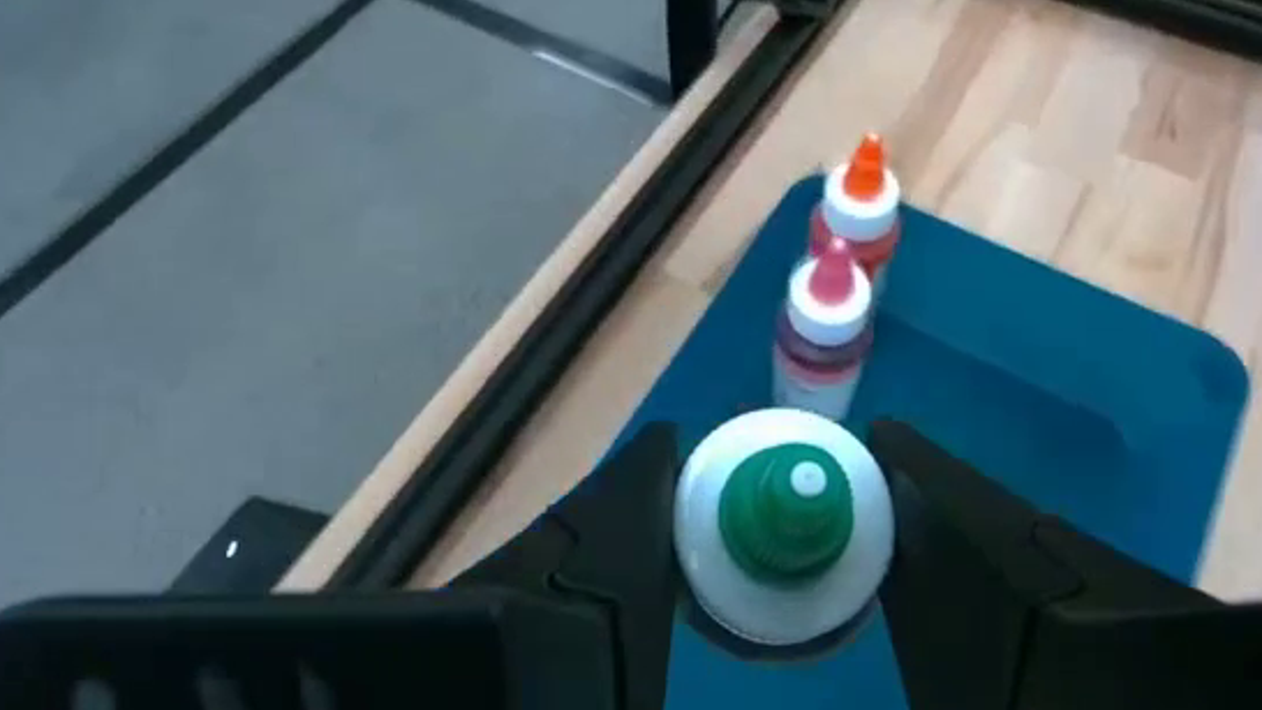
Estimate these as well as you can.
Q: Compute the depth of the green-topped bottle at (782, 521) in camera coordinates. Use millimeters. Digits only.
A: 78
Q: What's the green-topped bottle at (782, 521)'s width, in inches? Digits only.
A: 1.0
